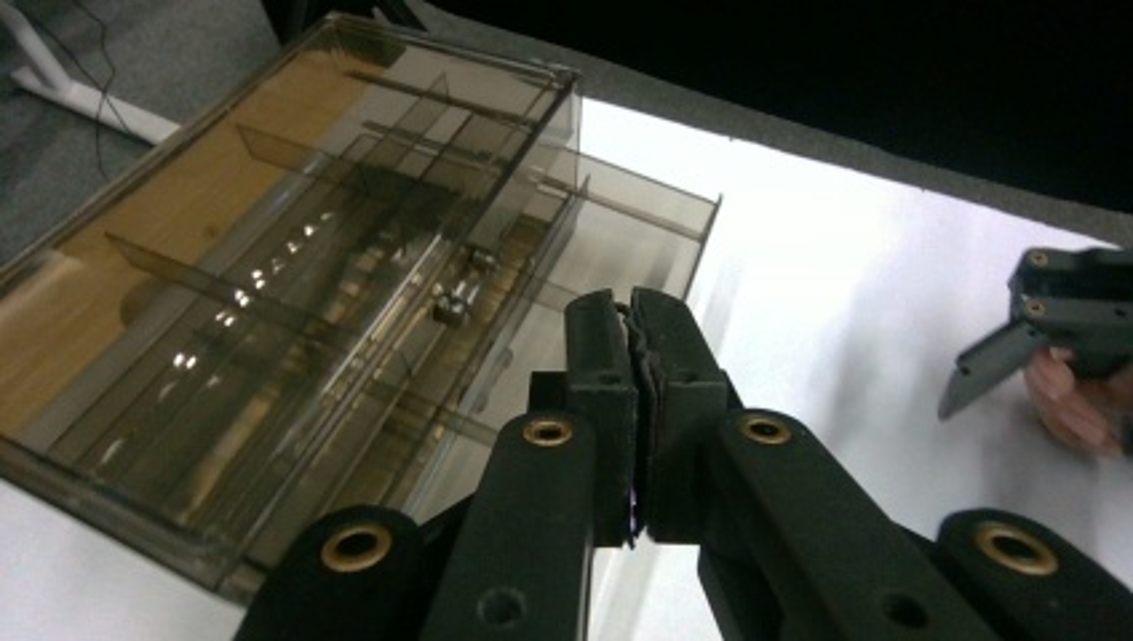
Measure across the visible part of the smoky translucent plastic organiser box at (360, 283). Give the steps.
True span ≈ 23.5 cm
Edges: (70, 511), (579, 112)
Span in pixels = √((579 - 70)² + (511 - 112)²) = 647 px
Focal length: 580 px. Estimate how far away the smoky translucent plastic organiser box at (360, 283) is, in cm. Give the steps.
Depth = focal length · true span / span in pixels = 580 · 23.5 / 647 = 21.1 cm
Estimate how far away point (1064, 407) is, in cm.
23.7
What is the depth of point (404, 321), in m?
0.188
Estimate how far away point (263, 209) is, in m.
0.278
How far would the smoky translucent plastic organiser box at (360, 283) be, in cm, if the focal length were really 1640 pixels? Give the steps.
Depth = focal length · true span / span in pixels = 1640 · 23.5 / 647 = 59.6 cm
